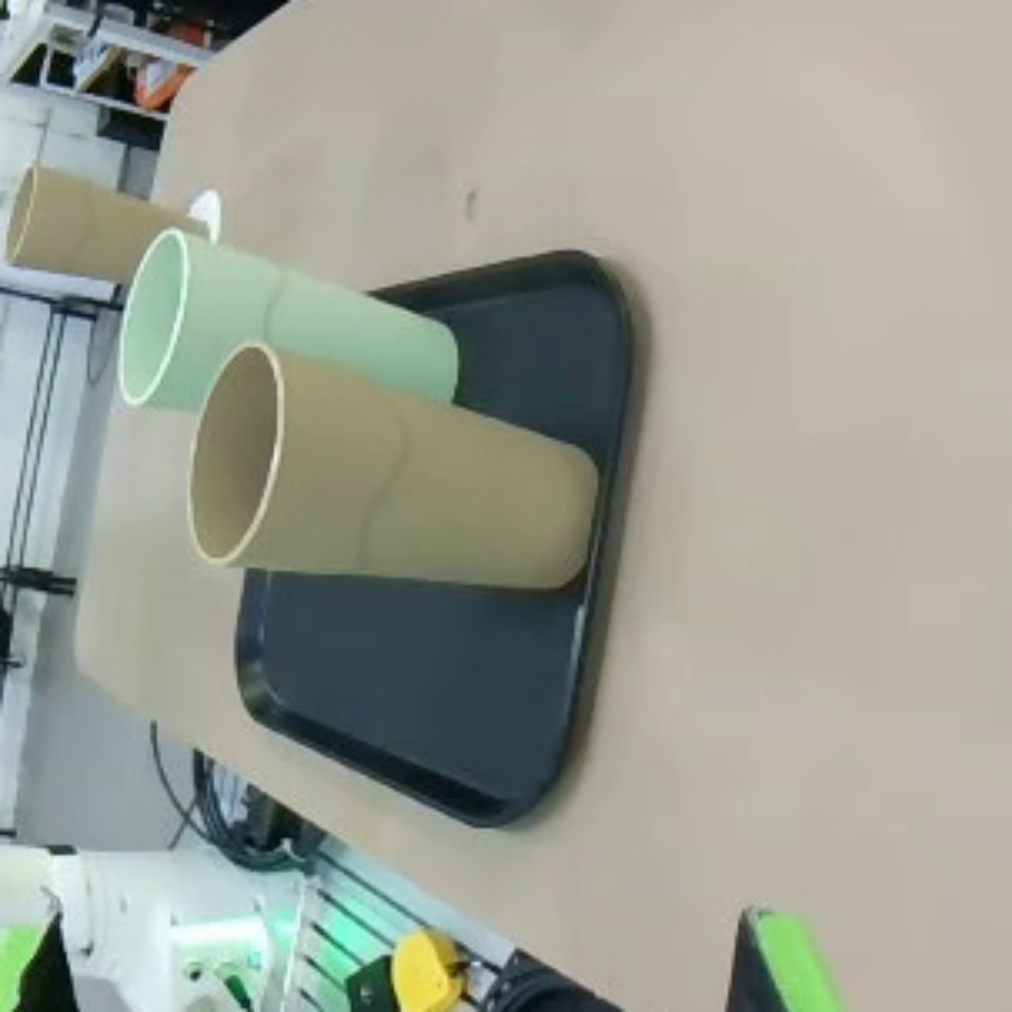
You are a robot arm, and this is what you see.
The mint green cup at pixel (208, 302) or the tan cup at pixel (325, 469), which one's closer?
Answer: The tan cup.
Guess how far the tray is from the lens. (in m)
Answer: Roughly 0.605 m.
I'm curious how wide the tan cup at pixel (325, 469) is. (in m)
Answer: Roughly 0.071 m.
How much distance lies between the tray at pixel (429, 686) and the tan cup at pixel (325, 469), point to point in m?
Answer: Roughly 0.204 m.
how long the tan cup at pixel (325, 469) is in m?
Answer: Roughly 0.166 m.
